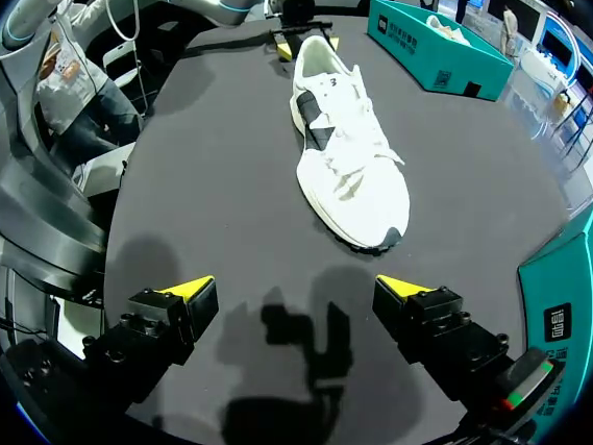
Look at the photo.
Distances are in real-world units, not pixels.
Calculate the distance from the spot at [370, 157] to the spot at [439, 296]. No need to be exact.
6in
Give me the direct distance from the spot at [241, 163] to the spot at [138, 177]. No need to be exact.
8in
From the camera's point of view, which is nearer: the spot at [163, 80] or the spot at [109, 167]?
the spot at [109, 167]
